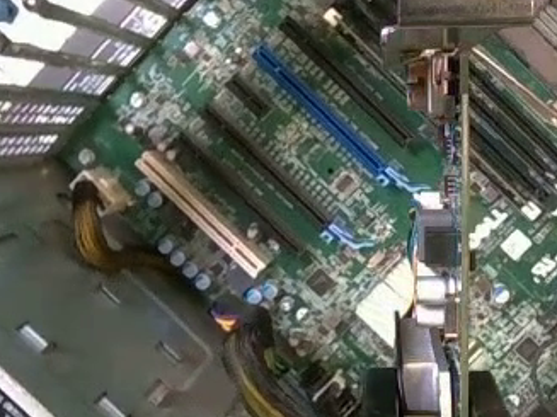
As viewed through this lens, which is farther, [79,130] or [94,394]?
[79,130]

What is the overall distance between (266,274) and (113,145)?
10.7 centimetres

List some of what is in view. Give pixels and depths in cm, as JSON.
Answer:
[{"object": "motherboard", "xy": [329, 137], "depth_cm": 35.1}, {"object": "gpu", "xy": [435, 264], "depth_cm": 13.9}]

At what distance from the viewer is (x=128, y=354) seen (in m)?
0.294

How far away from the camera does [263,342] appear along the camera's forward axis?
301mm

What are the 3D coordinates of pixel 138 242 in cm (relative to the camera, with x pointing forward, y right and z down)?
(37.5, -7.3, 1.8)

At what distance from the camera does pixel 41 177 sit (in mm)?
365

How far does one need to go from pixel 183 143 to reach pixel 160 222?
0.150ft

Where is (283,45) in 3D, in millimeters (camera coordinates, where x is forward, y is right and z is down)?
(350, 3, -85)

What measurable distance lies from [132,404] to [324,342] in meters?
0.125

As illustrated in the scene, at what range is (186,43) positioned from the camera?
0.361 metres

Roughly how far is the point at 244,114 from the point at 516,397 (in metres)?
0.209

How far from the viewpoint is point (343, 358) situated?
0.363 metres

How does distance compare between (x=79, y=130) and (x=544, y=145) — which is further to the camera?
(x=79, y=130)

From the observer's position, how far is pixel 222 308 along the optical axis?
0.342 metres

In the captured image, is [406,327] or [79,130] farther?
[79,130]

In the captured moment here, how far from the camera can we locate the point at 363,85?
13.46 inches

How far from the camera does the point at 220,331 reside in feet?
1.202
